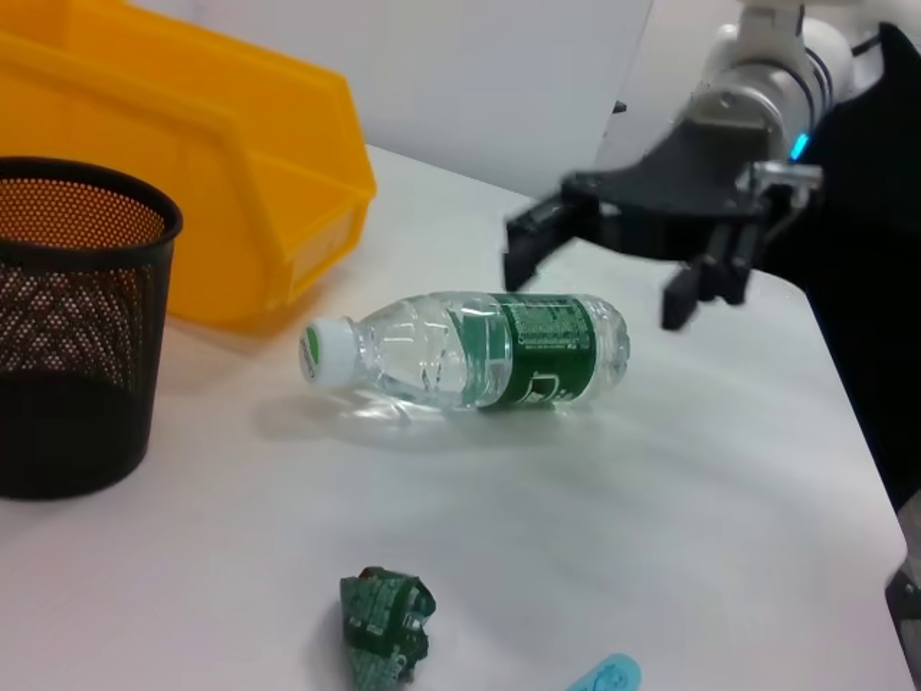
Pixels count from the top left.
Question: If the yellow bin at column 277, row 121 were pushed to the left in the image, would it end up nearer the photo's centre?
Answer: no

Question: Is it a mistake to try to cover the bottle at column 449, row 351 with a cloth cut exactly to the outline of the white cap at column 327, row 339?
Answer: yes

Question: Which one would leave less free room on a small plate if set down on it, the white cap at column 327, row 339 or the bottle at column 449, row 351?
Answer: the bottle

